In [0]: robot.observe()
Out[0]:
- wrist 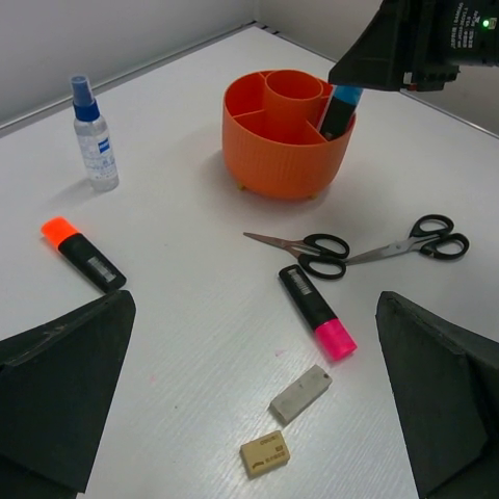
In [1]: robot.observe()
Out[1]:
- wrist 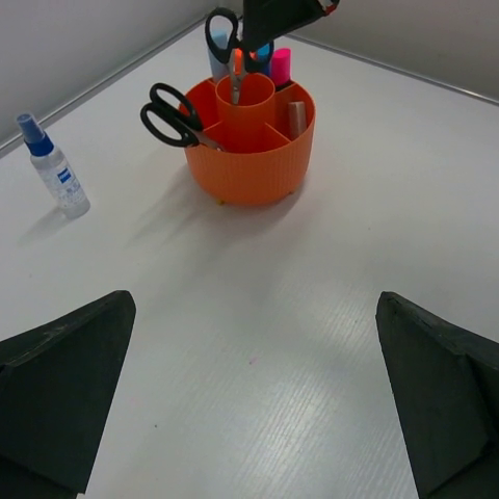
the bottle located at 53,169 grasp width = 31 mm
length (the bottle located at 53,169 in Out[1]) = 123 mm
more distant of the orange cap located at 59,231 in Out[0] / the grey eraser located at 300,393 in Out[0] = the orange cap
